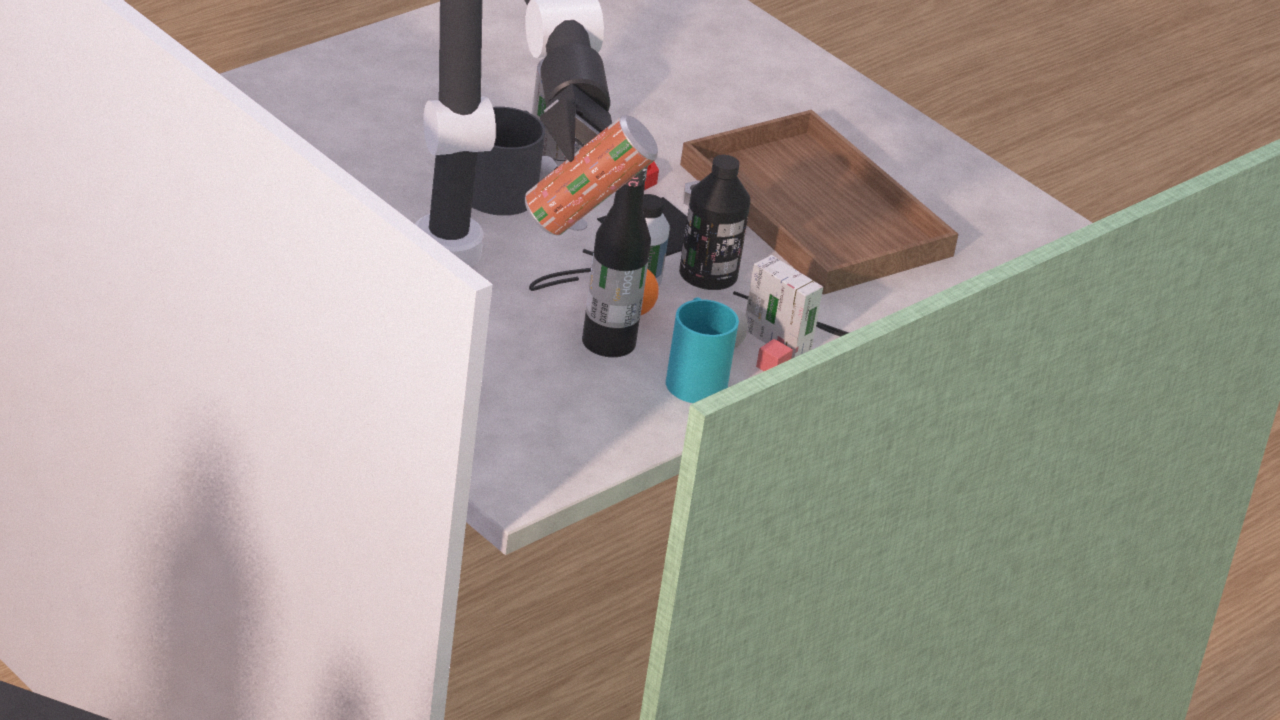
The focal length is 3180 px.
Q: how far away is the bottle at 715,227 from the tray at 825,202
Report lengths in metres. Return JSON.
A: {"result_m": 0.3}
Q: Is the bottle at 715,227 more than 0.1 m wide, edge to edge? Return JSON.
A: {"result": false}
